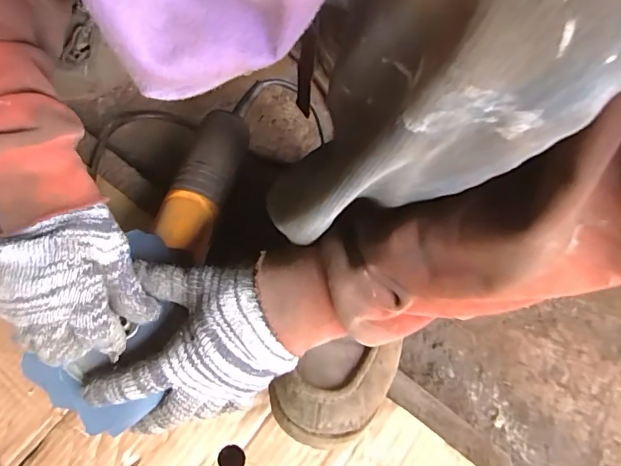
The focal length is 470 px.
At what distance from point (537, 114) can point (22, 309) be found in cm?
29.8

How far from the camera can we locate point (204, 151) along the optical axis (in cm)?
44.9

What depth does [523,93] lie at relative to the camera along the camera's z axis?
15.0 cm

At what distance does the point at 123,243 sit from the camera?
33.2 centimetres

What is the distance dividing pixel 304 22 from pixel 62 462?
0.409 m

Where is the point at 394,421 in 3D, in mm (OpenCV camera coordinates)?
(72, 174, 435)

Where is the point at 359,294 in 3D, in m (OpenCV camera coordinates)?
(0.027, 0.040, 0.301)

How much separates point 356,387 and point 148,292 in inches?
7.22

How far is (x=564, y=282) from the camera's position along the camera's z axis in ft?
0.907

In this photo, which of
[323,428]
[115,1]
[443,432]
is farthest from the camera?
[443,432]

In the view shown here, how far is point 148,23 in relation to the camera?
6.10 inches

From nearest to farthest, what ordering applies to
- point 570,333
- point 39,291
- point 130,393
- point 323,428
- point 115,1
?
point 115,1, point 39,291, point 130,393, point 323,428, point 570,333

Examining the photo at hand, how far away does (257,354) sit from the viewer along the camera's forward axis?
33.2 centimetres

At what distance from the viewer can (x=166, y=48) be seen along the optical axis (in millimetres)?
160

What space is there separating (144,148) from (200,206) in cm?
18.2

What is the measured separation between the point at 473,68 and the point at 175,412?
1.016 ft

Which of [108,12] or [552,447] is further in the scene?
[552,447]

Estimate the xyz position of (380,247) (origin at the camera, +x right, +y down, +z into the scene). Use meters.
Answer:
(0.038, 0.010, 0.287)

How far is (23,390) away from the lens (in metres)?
0.394

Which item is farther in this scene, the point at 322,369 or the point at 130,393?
the point at 322,369

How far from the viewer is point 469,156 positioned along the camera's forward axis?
0.204m

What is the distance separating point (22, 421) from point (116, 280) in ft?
0.635

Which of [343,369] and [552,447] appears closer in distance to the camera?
[343,369]
